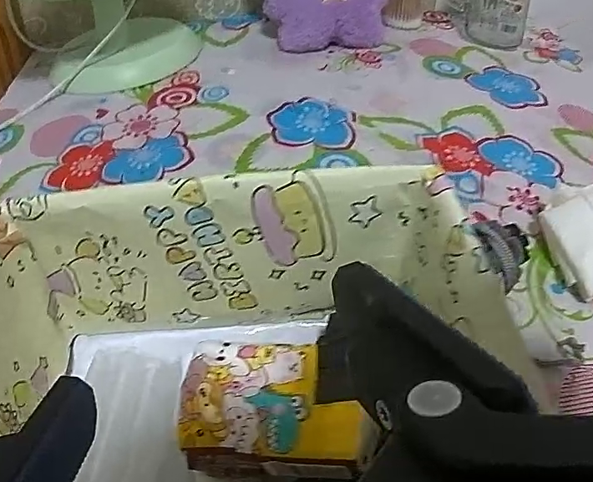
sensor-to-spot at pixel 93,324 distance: 24.6 cm
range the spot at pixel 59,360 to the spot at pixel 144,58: 35.8 cm
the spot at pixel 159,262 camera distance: 22.2 cm
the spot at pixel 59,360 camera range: 22.8 cm
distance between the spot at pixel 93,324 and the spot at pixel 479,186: 27.9 cm
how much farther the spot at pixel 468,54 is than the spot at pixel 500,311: 38.3 cm
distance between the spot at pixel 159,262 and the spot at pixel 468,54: 46.8 cm
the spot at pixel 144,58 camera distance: 48.6 cm
